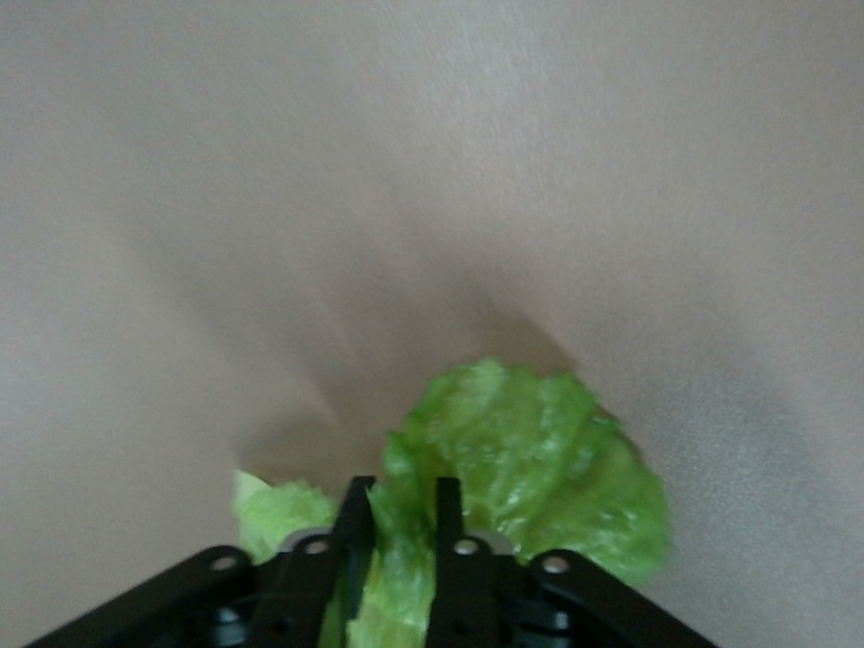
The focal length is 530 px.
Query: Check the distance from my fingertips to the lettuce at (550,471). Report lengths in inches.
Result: 1.9 inches
